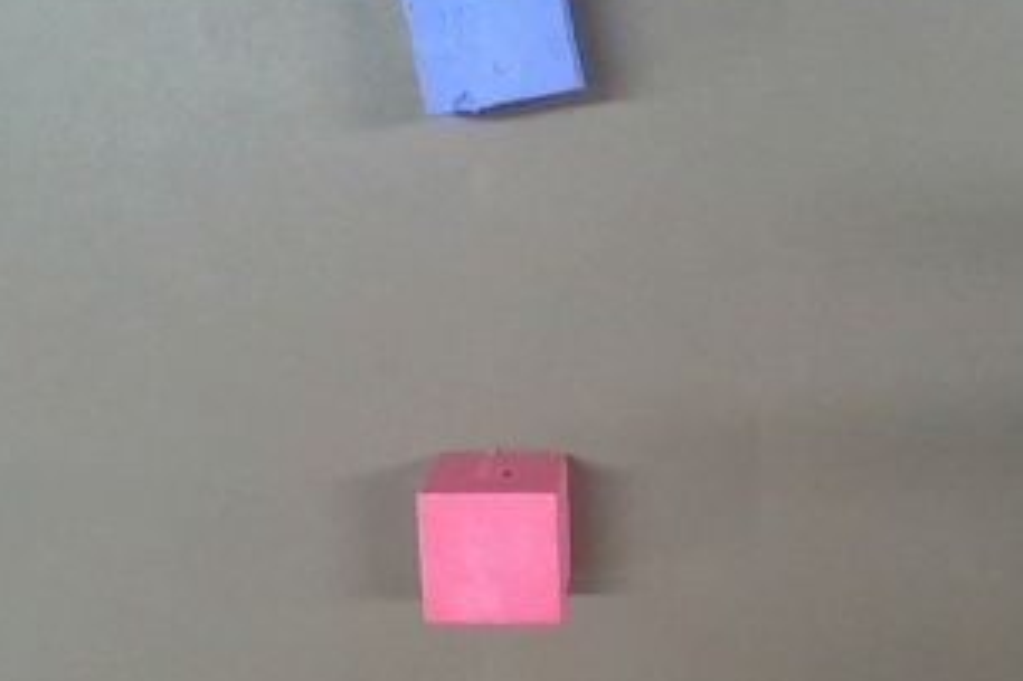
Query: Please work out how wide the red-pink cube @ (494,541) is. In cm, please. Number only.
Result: 6.3
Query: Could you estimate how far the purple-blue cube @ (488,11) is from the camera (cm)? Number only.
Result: 50.4
